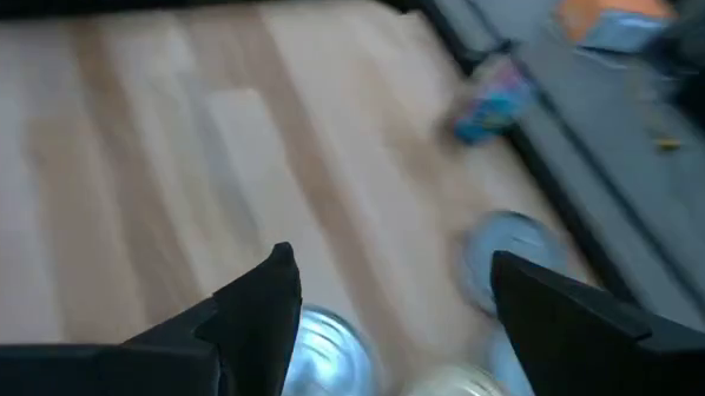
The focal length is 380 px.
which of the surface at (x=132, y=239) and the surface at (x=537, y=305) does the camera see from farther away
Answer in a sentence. The surface at (x=132, y=239) lies farther out.
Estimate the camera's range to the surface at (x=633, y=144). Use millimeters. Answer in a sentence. The depth is 1838 mm.
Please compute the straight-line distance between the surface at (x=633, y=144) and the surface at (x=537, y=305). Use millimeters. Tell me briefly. roughly 2239 mm
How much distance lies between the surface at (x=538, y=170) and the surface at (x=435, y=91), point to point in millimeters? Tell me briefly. Best guess: 134 mm.
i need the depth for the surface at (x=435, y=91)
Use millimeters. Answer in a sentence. That's 406 mm.
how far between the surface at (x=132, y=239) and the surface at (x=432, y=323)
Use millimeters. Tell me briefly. ~225 mm
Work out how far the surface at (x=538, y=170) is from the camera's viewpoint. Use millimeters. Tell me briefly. Roughly 382 mm.
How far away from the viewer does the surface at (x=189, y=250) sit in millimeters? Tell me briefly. Approximately 273 mm.
